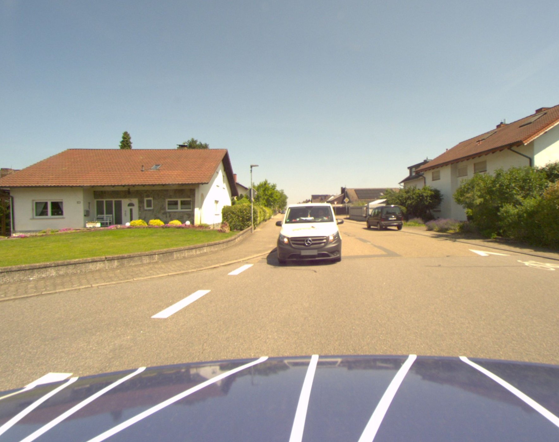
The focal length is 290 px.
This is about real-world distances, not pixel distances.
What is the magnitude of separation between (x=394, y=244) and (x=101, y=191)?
72.6 feet

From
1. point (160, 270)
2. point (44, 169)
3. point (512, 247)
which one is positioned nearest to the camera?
point (160, 270)

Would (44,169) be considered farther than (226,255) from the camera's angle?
Yes

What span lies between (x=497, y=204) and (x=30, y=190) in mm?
29480

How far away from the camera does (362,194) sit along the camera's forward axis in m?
70.4

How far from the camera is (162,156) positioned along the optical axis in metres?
27.7

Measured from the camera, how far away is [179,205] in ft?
79.3

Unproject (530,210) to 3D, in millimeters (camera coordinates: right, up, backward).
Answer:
(9839, 387, -10085)

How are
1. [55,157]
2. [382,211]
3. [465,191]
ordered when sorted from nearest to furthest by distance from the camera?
[465,191], [382,211], [55,157]

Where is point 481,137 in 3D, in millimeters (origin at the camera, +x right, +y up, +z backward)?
(18675, 7629, -24162)

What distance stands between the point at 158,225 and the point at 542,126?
1013 inches

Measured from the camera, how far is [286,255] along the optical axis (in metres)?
8.03

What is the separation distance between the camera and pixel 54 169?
2502 cm

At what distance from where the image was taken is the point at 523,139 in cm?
1546

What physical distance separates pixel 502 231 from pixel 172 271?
13682mm

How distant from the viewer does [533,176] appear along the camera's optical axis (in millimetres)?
11412

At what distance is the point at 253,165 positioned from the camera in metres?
20.0

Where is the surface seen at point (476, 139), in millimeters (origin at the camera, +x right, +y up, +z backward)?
(18740, 7669, -24890)

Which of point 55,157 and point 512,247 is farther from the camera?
point 55,157

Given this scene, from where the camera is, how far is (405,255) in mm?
9823

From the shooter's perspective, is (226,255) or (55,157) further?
(55,157)

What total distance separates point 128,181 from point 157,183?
7.08ft

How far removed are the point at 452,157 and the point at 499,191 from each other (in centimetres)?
1328
